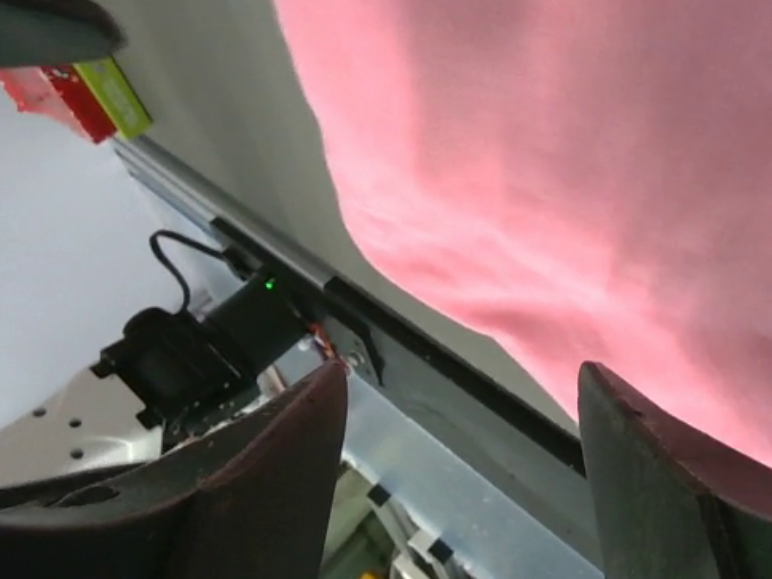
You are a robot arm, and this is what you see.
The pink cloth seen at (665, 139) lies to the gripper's right.
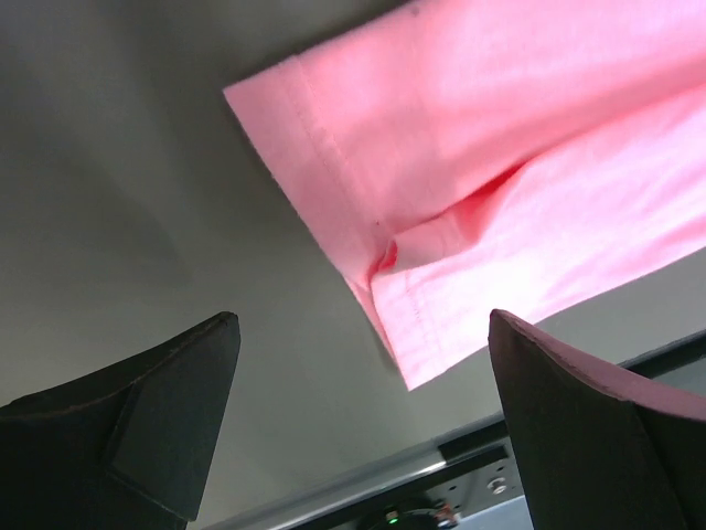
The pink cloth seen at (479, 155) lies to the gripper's right.
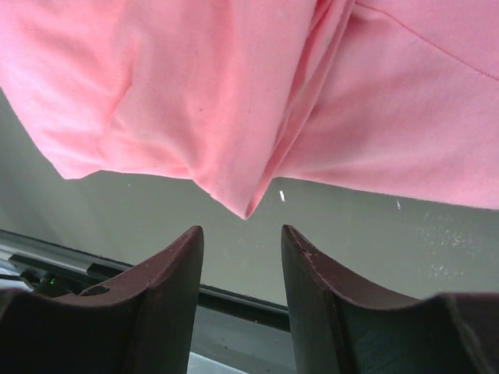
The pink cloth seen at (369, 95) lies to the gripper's right.
